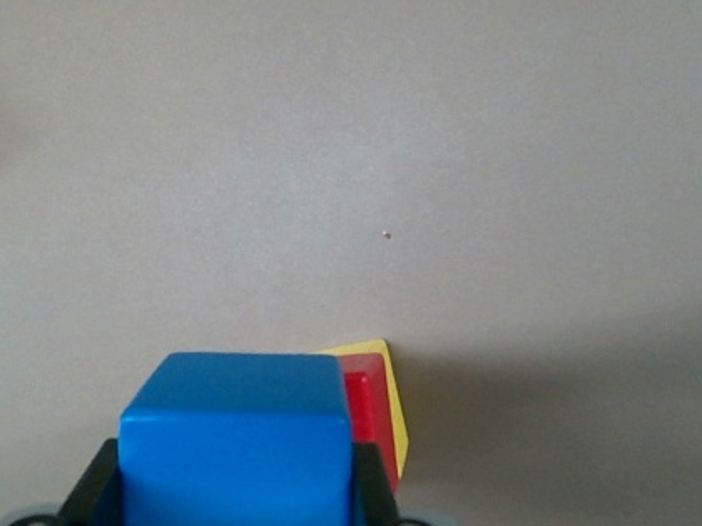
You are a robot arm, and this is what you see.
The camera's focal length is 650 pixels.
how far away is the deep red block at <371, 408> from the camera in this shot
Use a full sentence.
By my estimate, the deep red block at <371, 408> is 7.9 inches from the camera.
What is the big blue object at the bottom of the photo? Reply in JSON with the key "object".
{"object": "block"}
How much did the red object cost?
I can't tell its price from a photo.
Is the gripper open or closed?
Open, with fingers apart around an object
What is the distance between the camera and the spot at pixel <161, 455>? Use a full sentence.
In camera coordinates, the spot at pixel <161, 455> has a depth of 5.3 inches.
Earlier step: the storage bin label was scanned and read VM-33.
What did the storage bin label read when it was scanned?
VM-33
